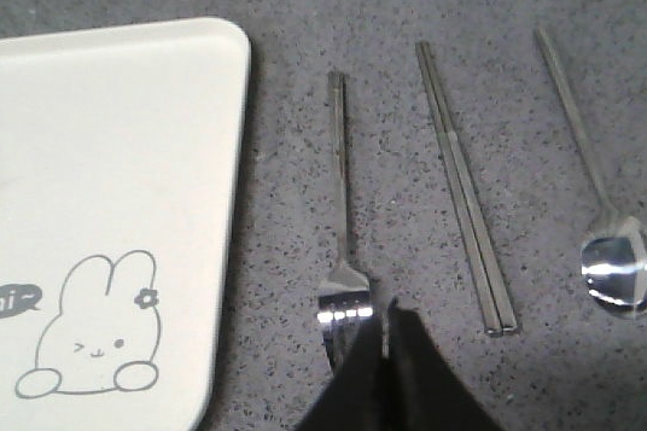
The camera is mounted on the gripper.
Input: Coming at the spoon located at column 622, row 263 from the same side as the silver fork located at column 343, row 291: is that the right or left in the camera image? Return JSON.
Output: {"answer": "left"}
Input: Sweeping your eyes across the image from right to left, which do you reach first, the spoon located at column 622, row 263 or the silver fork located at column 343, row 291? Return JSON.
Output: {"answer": "the spoon"}
